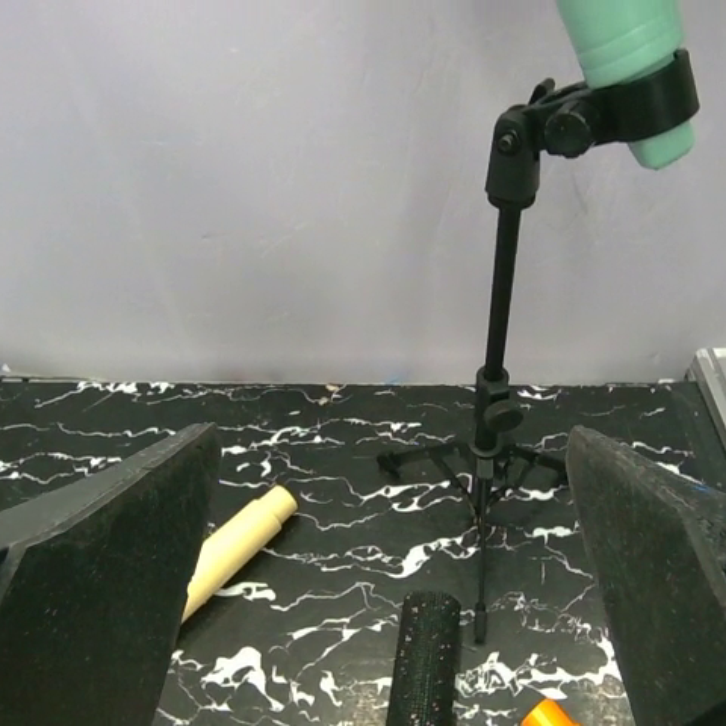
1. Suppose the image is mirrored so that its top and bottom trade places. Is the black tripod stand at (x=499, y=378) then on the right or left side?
right
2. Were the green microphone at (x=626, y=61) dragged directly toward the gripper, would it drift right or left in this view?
left
